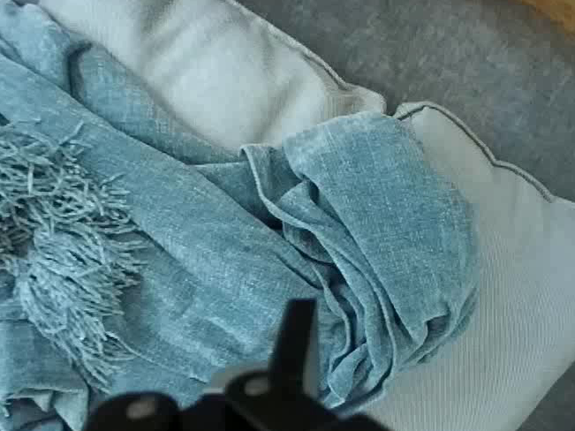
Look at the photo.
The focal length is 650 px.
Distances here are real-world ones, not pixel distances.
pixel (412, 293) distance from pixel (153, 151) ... 250 millimetres.
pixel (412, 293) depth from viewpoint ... 517 millimetres.
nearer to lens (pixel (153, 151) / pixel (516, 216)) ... Pixel (153, 151).
